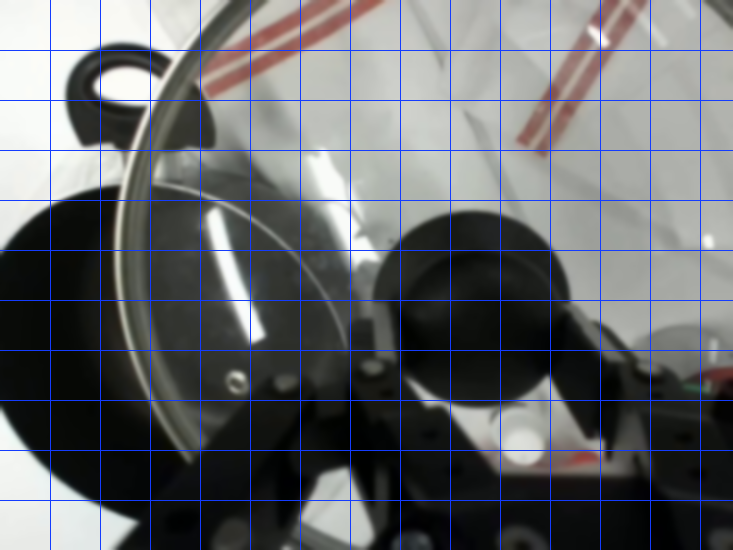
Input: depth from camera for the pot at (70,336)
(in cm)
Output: 43.8
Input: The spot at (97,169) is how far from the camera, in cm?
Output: 44.7
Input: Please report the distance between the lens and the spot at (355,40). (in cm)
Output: 39.1
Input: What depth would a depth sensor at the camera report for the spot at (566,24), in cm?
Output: 37.4
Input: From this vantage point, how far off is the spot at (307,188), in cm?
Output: 42.2
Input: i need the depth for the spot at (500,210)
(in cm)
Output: 41.4
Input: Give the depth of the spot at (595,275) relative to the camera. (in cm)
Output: 42.1
